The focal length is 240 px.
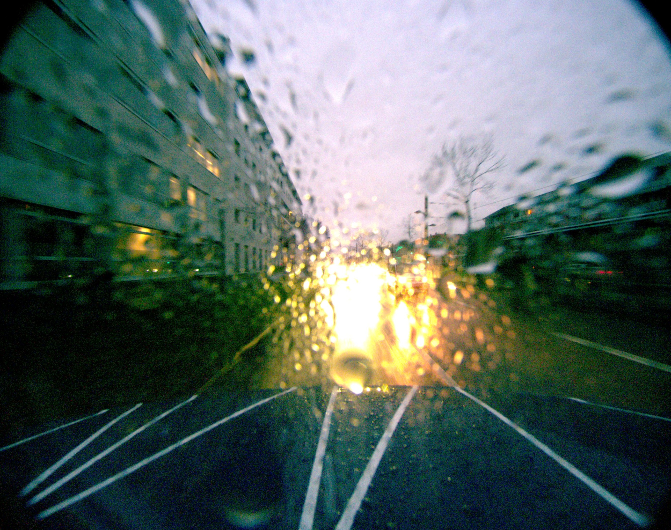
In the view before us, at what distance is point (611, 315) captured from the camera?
20.7 feet

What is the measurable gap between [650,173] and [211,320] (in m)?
55.8

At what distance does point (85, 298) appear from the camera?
797 cm

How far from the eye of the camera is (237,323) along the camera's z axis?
6.01 meters

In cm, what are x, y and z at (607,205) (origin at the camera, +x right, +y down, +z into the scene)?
(4275, -978, 3724)

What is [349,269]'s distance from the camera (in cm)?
2076

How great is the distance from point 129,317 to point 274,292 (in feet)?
20.4

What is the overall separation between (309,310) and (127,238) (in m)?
9.90

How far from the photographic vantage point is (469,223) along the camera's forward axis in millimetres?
15303

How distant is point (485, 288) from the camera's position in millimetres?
12489

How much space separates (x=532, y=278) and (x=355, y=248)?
191 ft

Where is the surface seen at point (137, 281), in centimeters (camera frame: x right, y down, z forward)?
(-1005, 71, 1187)

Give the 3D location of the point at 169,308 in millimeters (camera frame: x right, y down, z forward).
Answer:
(-4653, 1130, 6566)

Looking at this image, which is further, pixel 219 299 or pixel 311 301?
pixel 311 301

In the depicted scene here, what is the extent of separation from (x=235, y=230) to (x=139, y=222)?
11442 millimetres

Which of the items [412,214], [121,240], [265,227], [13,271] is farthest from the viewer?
[265,227]

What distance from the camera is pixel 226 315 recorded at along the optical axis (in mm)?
6389

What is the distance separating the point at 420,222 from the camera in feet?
88.3

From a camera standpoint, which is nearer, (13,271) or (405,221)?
(13,271)

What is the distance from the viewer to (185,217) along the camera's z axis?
15227mm

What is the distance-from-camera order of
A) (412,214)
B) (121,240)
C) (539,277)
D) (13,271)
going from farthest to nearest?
(412,214) > (121,240) > (539,277) > (13,271)

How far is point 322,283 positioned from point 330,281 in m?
2.16

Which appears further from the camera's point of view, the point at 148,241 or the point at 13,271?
the point at 148,241
